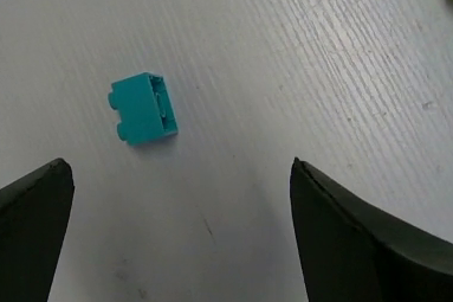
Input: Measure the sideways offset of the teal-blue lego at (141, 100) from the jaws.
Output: left: 2.2 centimeters
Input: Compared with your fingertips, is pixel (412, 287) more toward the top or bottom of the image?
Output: bottom
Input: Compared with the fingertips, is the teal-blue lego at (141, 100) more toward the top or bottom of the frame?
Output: top
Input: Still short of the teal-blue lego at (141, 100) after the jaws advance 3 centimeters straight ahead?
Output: yes
